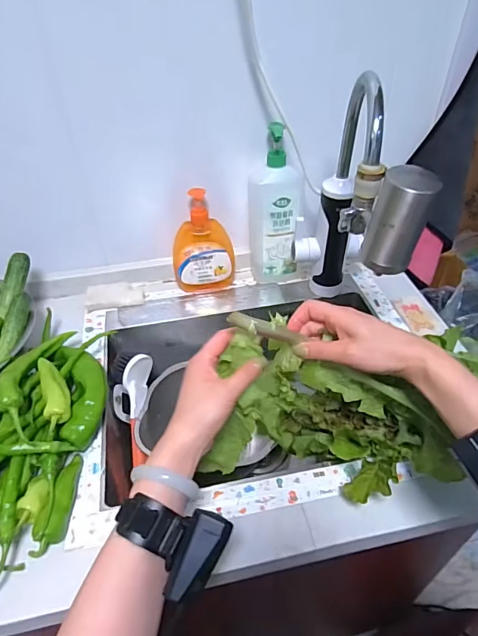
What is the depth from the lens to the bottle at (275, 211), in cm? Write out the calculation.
Opposite edges: (275, 121), (274, 282)
Actual size across the view ≈ 27.3 cm
Size in pixels = √((275 - 274)² + (282 - 121)²) = 161 px
Focal length ≈ 430 px
Distance = focal length · actual size / size in pixels = 430 · 27.3 / 161 = 72.9 cm
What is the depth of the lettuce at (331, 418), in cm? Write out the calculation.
Opposite edges: (223, 426), (466, 475)
Actual size across the view ≈ 27.6 cm
Size in pixels = √((466 - 223)² + (475 - 426)²) = 248 px
Distance = focal length · actual size / size in pixels = 430 · 27.6 / 248 = 47.9 cm
